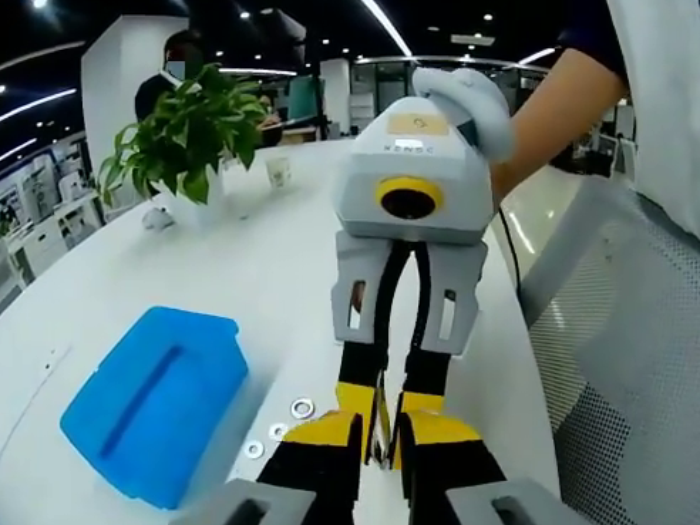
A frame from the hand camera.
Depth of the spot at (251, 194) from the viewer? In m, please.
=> Its depth is about 0.771 m.
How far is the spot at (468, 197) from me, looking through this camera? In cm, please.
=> Roughly 11.2 cm from the viewpoint.
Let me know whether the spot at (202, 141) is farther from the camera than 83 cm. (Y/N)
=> N
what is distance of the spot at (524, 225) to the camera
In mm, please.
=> The camera is 2284 mm from the spot at (524, 225).
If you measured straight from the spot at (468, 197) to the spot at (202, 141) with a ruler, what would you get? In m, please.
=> Straight line: 0.547 m.
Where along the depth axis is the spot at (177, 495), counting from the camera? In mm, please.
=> Roughly 135 mm from the viewpoint.
